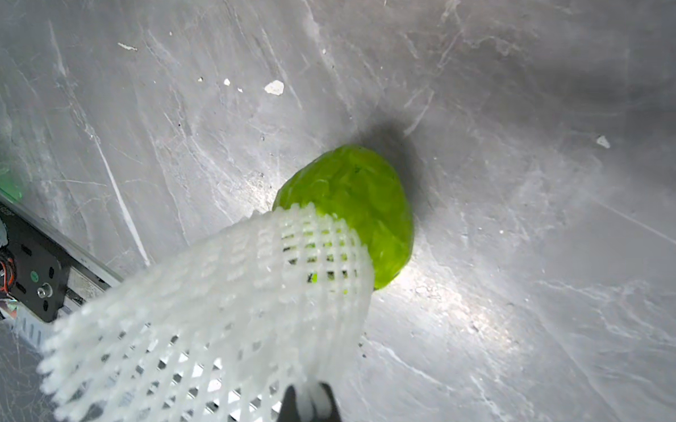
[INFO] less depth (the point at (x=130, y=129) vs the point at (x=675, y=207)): the point at (x=675, y=207)
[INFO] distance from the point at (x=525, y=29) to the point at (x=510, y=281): 122 millimetres
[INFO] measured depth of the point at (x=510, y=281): 223 millimetres
